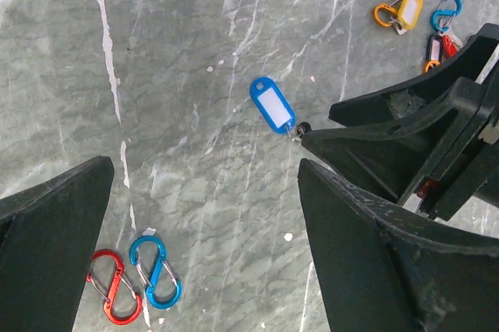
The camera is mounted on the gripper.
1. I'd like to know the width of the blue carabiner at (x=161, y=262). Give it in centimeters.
1.9 centimeters
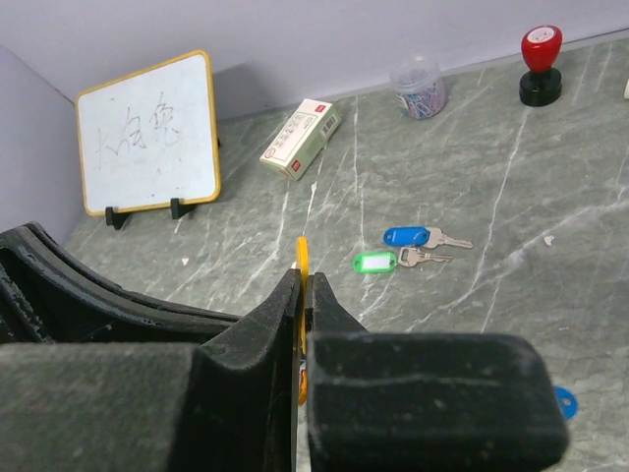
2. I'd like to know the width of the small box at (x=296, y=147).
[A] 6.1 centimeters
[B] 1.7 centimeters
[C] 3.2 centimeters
A
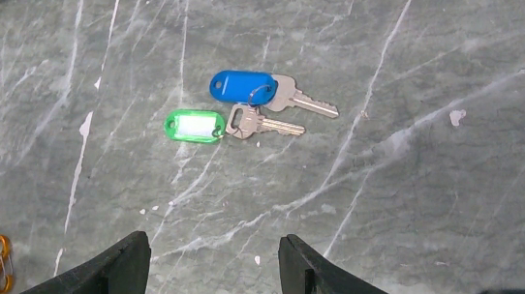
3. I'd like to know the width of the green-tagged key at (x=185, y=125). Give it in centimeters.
2.2 centimeters
